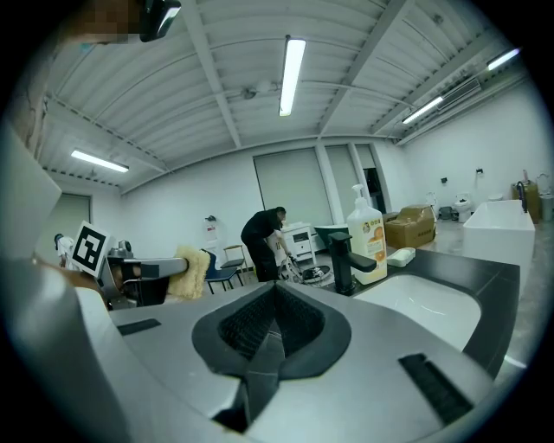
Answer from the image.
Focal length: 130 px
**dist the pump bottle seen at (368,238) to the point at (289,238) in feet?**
around 6.8 feet

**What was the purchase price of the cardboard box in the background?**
The photo does not show what the box cost, so I cannot tell.

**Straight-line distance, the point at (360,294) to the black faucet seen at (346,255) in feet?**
around 0.4 feet

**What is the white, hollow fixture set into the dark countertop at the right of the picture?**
A sink basin

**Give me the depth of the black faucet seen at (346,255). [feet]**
around 1.1 feet

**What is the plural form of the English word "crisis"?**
The plural form of "crisis" is "crises".

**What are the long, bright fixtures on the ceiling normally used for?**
Lighting the room

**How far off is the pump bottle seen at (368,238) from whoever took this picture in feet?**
around 1.1 feet

